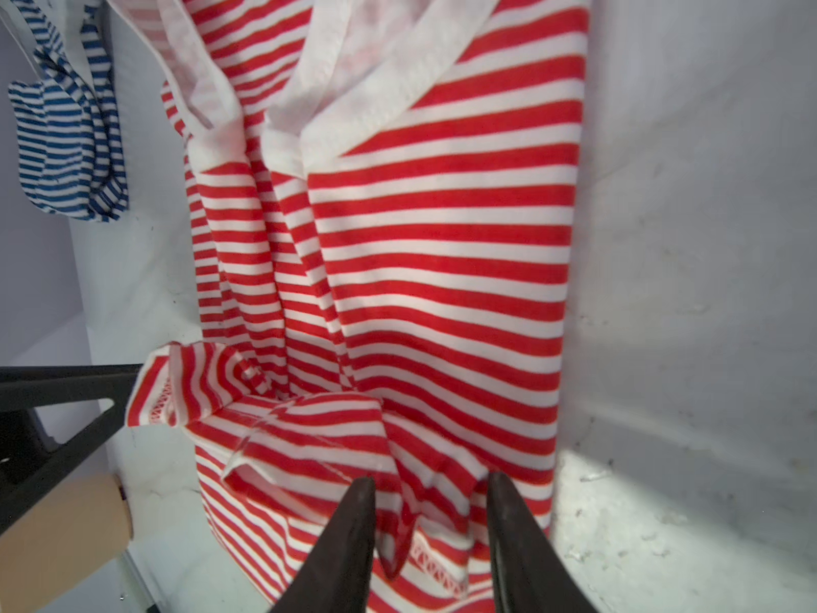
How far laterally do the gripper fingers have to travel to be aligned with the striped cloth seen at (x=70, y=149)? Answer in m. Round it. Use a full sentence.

I need to move sideways to line up with the striped cloth seen at (x=70, y=149), and the move is 0.31 meters left.

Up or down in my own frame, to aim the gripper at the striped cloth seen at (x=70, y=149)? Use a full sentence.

For pointing at the striped cloth seen at (x=70, y=149), the required vertical shift in the end effector's frame is up.

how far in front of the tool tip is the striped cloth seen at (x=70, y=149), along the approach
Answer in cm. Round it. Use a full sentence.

The forward distance from the fingertips along the gripper's pointing direction to the striped cloth seen at (x=70, y=149) is 26 centimeters.

